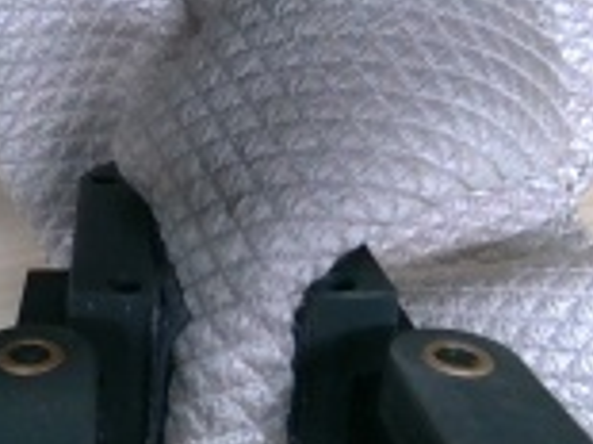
Measured in 3D, the distance from point (x=86, y=193) to point (x=262, y=411) is 2.9 centimetres.
Measured in 3D, the distance from point (x=227, y=177) to point (x=28, y=415) is 3.3 centimetres.
Measured in 3D, the distance from point (x=415, y=273) to point (x=273, y=411) is 2.3 centimetres.
From the viewpoint of this photo, point (x=273, y=411) is 8.2 centimetres away.
The distance between the lens and point (x=262, y=411) is 8.2 centimetres.
Checking point (x=415, y=273) against point (x=28, y=415), the farther from the camera turns out to be point (x=415, y=273).
The scene depth at point (x=227, y=177) is 8.5 centimetres.
